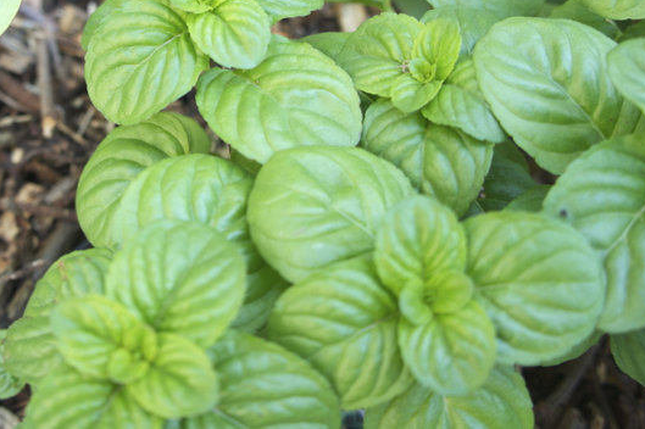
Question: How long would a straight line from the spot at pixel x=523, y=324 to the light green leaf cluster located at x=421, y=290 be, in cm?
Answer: My estimate is 2.2 cm.

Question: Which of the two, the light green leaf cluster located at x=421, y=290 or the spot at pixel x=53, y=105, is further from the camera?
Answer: Farther: the spot at pixel x=53, y=105

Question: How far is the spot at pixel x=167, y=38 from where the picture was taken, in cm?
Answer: It's roughly 26.4 cm from the lens.

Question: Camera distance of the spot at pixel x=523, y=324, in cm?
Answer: I'd estimate 22.2 cm.

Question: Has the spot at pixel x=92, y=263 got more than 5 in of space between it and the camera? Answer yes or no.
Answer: yes

